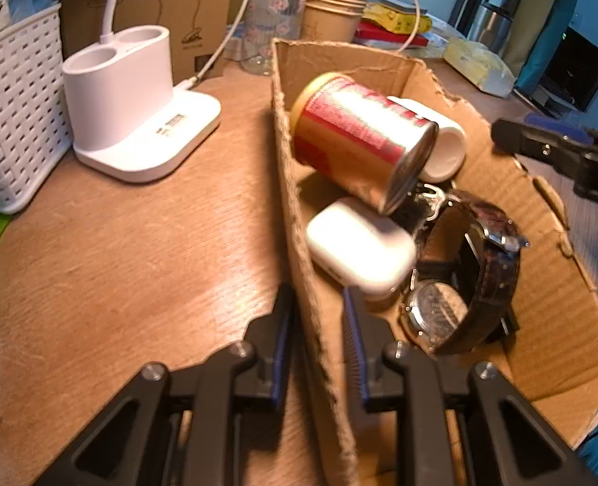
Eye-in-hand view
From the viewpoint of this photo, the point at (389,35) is 36.6 cm away.
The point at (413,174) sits 12.9 cm from the camera.
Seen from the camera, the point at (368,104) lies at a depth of 12.0 cm.
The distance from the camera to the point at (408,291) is 13.9 cm.
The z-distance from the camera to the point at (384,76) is 20.6 cm.
